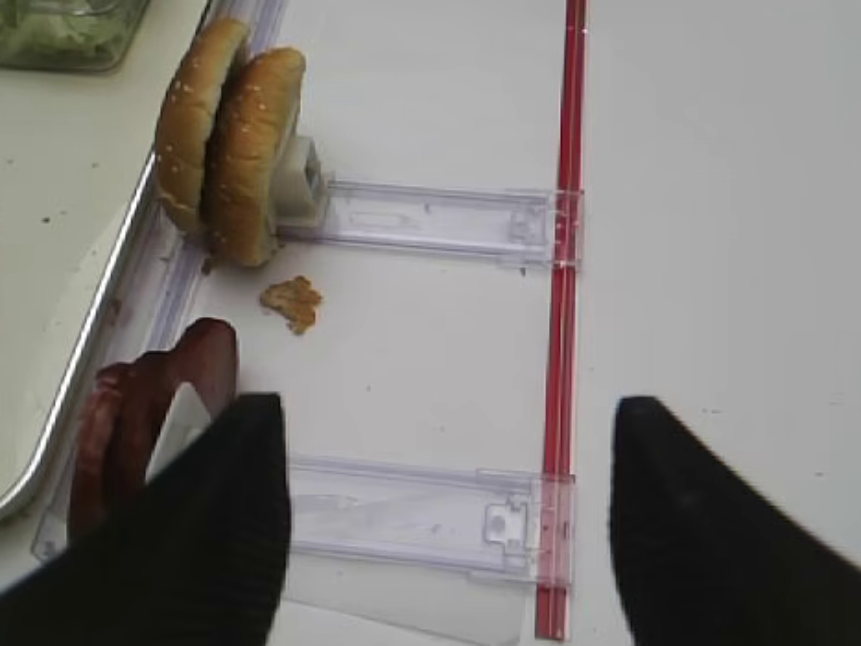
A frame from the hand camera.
Question: How big is the sideways gap from the hand to the tray at pixel (37, 146), and which way (cm)?
Answer: 19.3 cm left.

Question: To center the gripper on the bun at pixel (194, 91), go left or right?
Answer: Left.

Question: Relative to my gripper, is the crumb at pixel (295, 299) on the left or the right?
Answer: Left.

